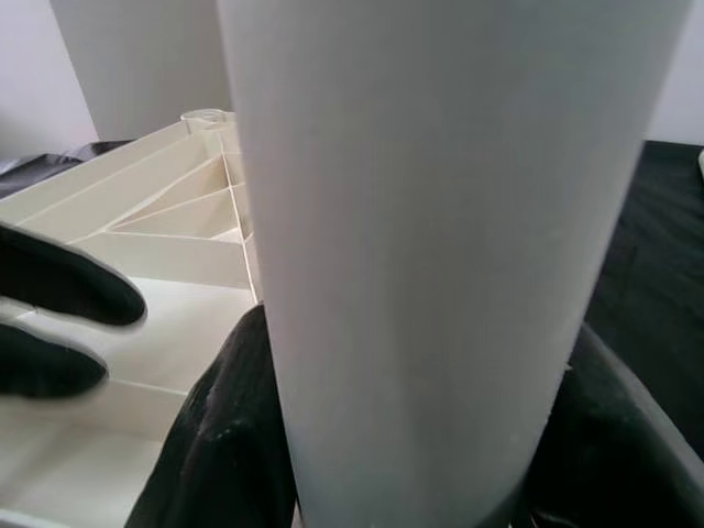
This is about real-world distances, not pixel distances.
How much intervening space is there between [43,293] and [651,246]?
41.5 cm

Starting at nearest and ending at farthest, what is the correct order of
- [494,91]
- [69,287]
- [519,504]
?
[494,91], [519,504], [69,287]

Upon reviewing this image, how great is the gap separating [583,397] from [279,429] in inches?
1.57

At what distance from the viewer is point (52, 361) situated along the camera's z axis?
0.477ft

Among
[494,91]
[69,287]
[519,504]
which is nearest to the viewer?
[494,91]

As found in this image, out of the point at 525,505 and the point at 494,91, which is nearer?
the point at 494,91

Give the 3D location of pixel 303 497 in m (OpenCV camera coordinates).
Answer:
(-0.007, 0.035, 0.065)

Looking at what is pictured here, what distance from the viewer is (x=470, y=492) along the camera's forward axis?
2.19 inches

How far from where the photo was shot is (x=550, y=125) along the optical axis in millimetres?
43

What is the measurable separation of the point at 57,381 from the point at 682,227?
454 mm

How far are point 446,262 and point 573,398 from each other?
2.7 centimetres

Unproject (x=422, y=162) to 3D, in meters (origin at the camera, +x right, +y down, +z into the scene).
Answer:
(0.007, -0.009, 0.043)

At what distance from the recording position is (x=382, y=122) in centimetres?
4.2

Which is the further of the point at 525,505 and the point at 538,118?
the point at 525,505

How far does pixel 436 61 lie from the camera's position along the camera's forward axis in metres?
0.039

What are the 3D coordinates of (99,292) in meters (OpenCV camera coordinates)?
(-0.095, 0.012, 0.166)

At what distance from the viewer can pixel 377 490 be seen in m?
0.056

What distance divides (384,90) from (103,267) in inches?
6.56

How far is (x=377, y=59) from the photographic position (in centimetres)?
4.0

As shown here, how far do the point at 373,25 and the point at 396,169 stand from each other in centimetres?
1.3

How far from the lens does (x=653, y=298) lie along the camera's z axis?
0.299m

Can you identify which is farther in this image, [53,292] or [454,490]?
[53,292]

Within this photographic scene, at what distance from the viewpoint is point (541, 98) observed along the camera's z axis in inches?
1.63
